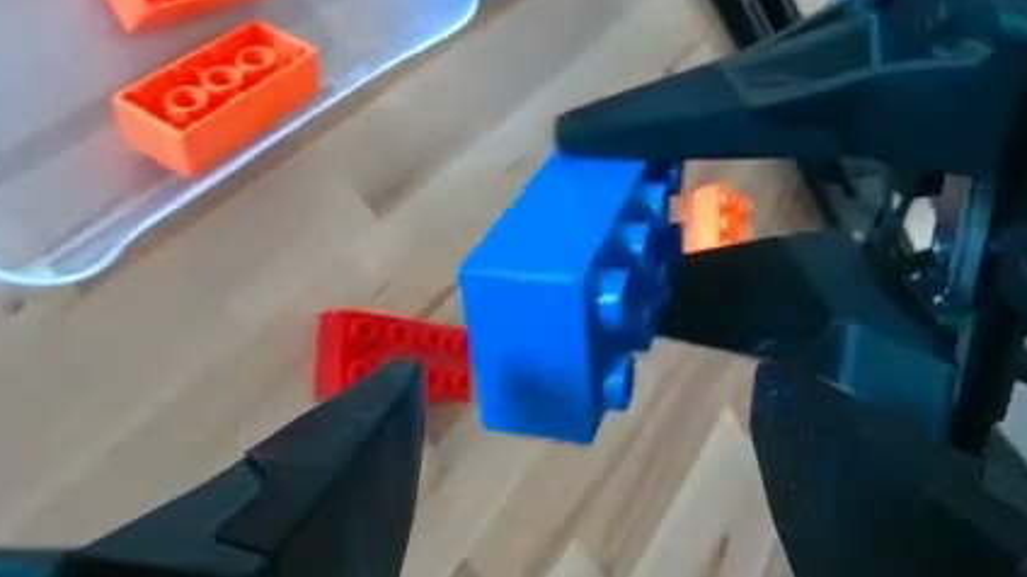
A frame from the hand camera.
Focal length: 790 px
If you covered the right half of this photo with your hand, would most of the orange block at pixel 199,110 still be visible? yes
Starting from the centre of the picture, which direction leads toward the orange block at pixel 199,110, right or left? left
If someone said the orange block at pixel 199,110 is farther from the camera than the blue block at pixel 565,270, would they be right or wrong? right
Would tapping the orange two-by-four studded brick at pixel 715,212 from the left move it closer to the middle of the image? no
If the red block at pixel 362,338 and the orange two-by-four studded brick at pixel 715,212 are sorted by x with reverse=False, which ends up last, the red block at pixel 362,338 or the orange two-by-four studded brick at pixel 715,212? the orange two-by-four studded brick
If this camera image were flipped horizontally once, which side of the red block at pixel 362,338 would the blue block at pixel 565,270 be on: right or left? left
